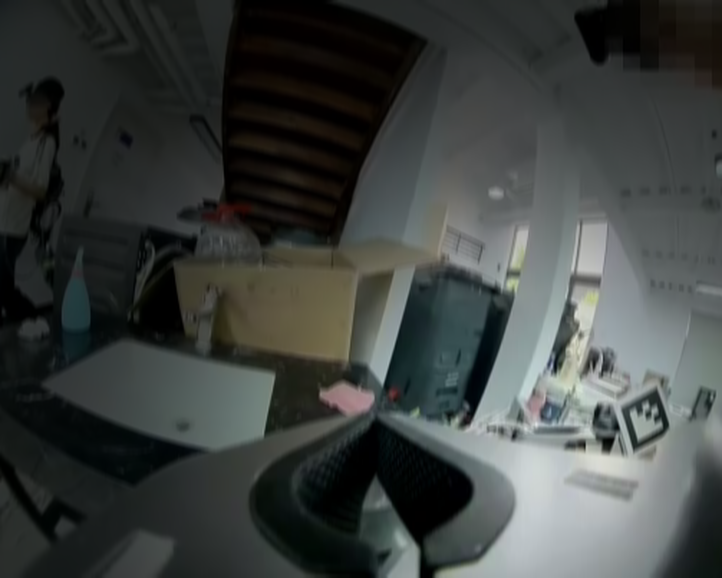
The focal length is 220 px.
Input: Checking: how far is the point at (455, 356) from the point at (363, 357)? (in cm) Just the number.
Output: 52
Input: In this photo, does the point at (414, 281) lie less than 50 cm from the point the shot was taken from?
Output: No
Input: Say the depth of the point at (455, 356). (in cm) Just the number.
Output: 109
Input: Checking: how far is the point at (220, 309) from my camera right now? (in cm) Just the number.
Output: 56
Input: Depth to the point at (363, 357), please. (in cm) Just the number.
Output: 102
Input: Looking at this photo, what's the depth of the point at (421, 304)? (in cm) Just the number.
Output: 109
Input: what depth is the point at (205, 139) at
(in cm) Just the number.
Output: 218
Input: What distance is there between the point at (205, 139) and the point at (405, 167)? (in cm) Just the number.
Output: 274
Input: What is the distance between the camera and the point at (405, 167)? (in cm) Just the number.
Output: 110
